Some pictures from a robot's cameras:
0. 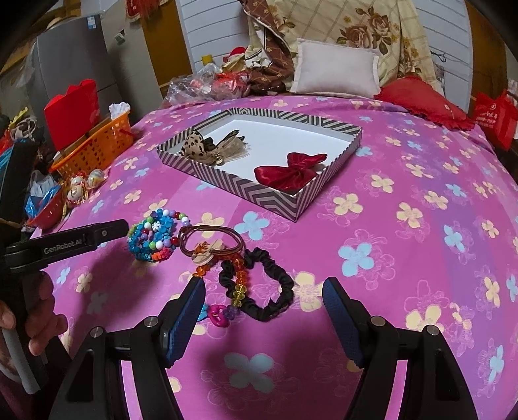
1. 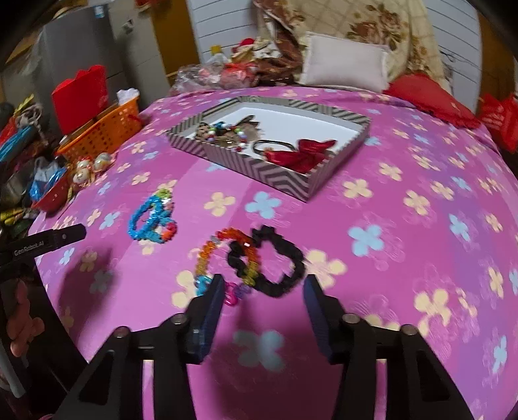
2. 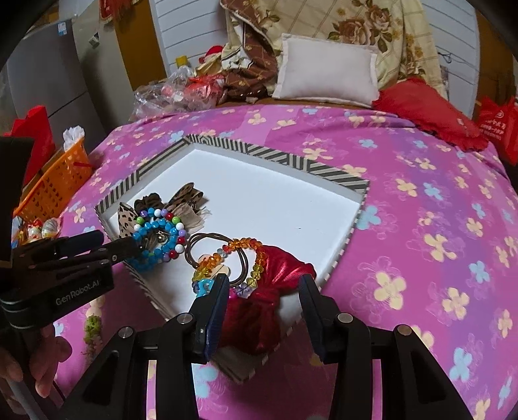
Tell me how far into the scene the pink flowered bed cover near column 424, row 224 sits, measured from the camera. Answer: About 7.6 inches from the camera.
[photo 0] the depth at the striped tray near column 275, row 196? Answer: About 8.2 inches from the camera.
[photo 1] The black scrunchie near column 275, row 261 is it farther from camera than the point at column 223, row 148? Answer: no
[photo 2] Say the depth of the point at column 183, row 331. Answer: Depth: 2.5 inches.
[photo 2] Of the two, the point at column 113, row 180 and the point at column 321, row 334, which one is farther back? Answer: The point at column 113, row 180 is further away.
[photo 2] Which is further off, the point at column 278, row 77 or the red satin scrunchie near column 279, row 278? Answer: The point at column 278, row 77, it's more distant.
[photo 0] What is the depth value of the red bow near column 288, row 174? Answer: Its depth is about 9.5 inches.
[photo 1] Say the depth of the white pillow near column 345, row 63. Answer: Roughly 26.8 inches from the viewpoint.
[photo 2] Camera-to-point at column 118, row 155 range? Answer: The point at column 118, row 155 sits about 18.9 inches away.
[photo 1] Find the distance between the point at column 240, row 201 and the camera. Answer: Somewhere near 9.3 inches.
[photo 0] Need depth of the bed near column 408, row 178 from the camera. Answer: About 9.7 inches.
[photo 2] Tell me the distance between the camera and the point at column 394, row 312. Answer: Somewhere near 5.3 inches.
